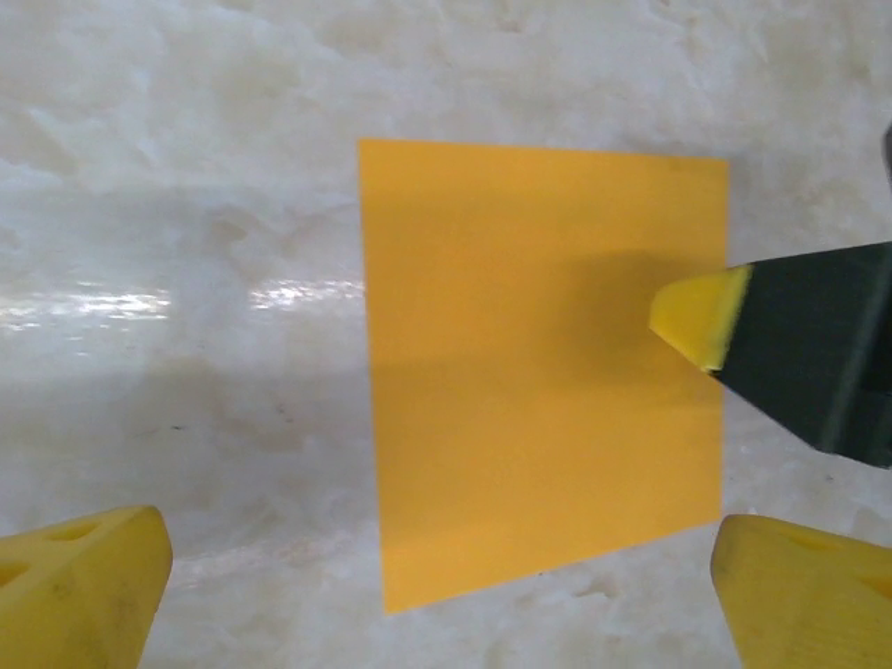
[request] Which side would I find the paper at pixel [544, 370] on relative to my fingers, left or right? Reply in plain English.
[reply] The side of the gripper that the paper is on is the right.
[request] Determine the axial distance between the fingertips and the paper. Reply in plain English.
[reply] Along where the gripper points, the separation between its tips and the paper is 15.2 centimetres.
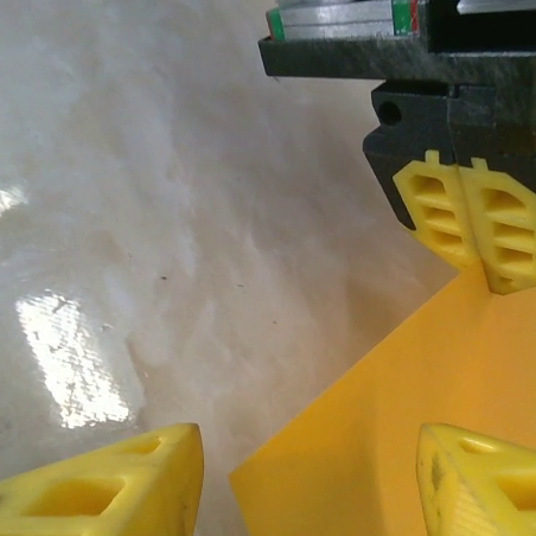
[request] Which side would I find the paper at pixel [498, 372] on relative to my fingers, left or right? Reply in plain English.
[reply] The side of the gripper that the paper at pixel [498, 372] is on is the right.
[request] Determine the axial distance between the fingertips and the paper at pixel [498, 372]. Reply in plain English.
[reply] Along where the gripper points, the separation between its tips and the paper at pixel [498, 372] is 5.2 centimetres.
